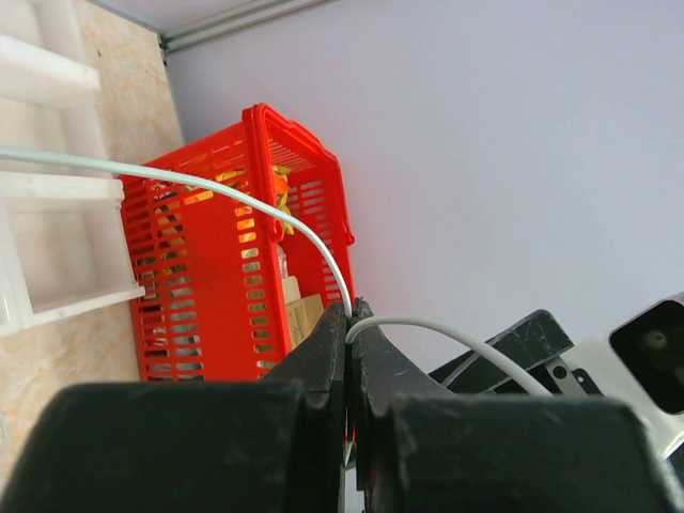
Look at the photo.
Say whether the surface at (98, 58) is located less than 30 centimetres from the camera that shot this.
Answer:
no
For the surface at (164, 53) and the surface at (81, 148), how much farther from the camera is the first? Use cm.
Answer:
around 26.7 centimetres
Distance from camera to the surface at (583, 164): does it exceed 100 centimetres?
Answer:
no
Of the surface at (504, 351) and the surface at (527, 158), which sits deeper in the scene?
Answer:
the surface at (527, 158)
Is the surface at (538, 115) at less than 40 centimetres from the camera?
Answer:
no
